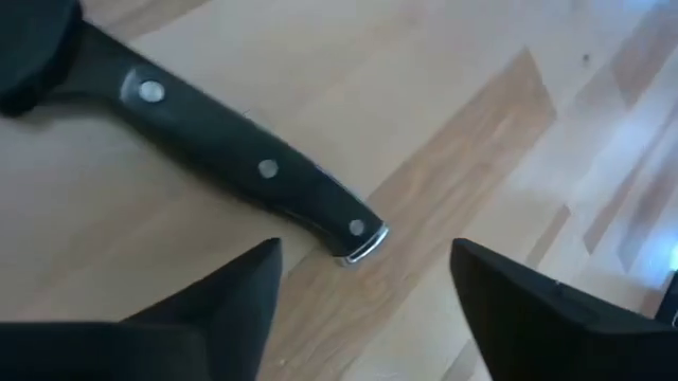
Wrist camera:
Prompt: Distance from pixel (408, 303) to pixel (335, 282)? Use centimetres. Roughly is fine. Spell it out.
Response: Four centimetres

Prompt: From the viewpoint of this shot, is pixel (299, 61) under 5.5 centimetres away? Reply YES or NO.
Response: NO

Prompt: Camera-wise, pixel (408, 303) or pixel (264, 168), which is closer?
Response: Pixel (264, 168)

Prompt: How far does pixel (266, 132) lie from the point of view of this shot? Use centimetres. Roughly is fine. Spell it out.
Response: Eleven centimetres

Prompt: In this picture, how far from the camera is pixel (478, 157)? Use centimetres. Roughly is fine. Spell it out.
Response: Seventeen centimetres

Prompt: Nearer to camera: pixel (512, 346), or pixel (335, 282)?
Response: Pixel (512, 346)

Prompt: I'm wondering how far pixel (299, 61) is from pixel (266, 132). Use centimetres. Roughly is fine. Spell it out.
Response: Three centimetres

